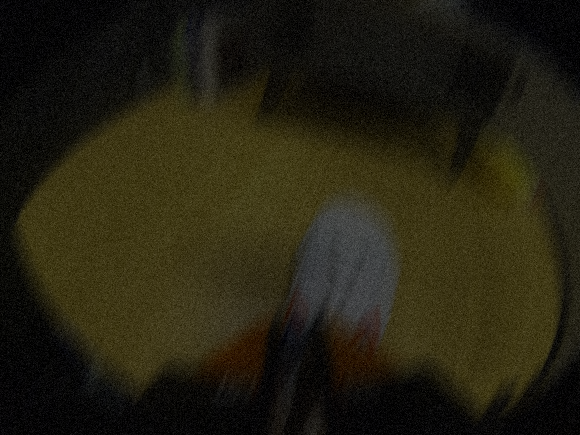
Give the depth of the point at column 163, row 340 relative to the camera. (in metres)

0.124

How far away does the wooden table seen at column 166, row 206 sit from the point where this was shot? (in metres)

0.192

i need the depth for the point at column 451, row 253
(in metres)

0.168

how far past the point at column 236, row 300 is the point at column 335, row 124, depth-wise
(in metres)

0.130

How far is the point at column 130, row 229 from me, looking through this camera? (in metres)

0.178

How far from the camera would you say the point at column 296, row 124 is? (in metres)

0.271

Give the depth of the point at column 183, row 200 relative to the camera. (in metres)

0.196

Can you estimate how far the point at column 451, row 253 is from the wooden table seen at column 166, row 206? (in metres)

0.278

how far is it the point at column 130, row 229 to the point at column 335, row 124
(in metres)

0.284

